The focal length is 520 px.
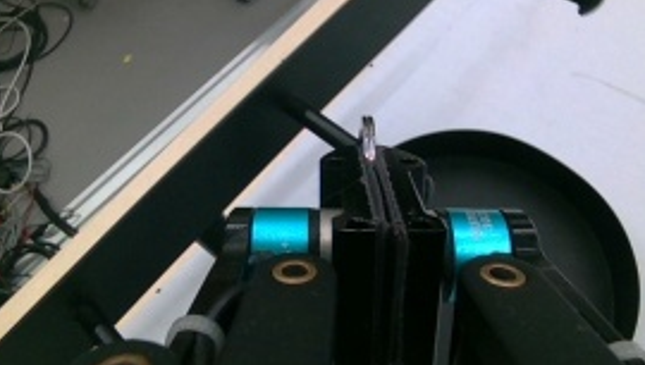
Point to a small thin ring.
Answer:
[366, 132]

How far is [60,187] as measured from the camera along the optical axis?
1.175 meters

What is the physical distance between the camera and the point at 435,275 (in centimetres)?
8.3

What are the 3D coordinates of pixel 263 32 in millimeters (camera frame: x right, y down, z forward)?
(-144, -371, 1264)

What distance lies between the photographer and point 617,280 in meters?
0.265

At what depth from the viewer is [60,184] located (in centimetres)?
117.6

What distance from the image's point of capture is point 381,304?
0.278 ft

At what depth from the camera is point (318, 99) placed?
0.445 feet

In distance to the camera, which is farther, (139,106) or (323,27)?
(139,106)

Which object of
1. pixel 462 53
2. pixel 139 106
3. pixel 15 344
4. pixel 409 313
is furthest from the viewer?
pixel 139 106

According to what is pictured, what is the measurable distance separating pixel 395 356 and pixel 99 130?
1.269 meters

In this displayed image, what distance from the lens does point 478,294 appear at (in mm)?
69

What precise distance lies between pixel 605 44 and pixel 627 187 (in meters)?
0.102

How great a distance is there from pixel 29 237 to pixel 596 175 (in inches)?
46.60

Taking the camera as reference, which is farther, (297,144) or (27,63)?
(27,63)

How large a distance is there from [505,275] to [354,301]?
2.4cm

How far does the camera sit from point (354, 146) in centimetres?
11.9

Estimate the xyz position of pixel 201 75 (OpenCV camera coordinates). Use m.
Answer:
(-0.292, -0.260, 1.243)
